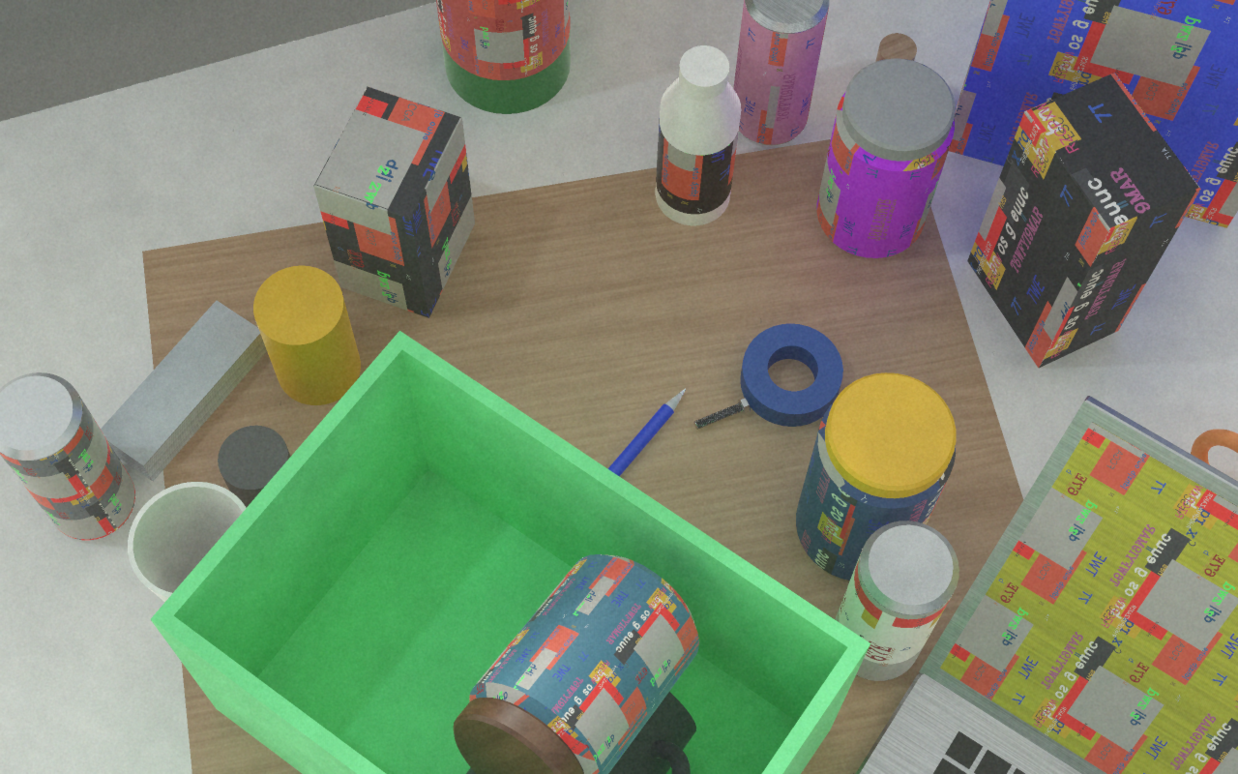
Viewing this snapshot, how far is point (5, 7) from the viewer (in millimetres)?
1200

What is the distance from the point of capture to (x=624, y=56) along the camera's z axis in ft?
4.082

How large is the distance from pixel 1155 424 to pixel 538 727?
0.491 m

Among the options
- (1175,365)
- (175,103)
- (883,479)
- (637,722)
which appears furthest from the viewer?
(175,103)

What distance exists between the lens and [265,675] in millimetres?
1048

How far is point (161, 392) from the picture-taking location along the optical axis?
110.1 centimetres

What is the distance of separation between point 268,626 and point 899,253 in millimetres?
473

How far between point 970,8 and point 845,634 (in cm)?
56.2

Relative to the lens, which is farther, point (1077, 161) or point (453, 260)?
point (453, 260)

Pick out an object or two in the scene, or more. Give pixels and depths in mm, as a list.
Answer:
- jar [885, 157]: 1067 mm
- box [397, 200]: 1044 mm

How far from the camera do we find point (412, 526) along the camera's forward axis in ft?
3.572

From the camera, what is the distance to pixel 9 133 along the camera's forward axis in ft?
3.975

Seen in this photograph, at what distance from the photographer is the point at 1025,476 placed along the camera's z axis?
1111mm

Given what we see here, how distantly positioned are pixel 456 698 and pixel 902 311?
1.257ft

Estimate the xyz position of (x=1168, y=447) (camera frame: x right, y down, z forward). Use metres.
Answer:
(0.286, 0.031, 0.922)

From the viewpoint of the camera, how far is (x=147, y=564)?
99.6 centimetres

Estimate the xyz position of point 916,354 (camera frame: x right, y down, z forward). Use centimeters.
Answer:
(19.2, -2.1, 114.6)

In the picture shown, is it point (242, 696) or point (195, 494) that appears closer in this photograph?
point (242, 696)
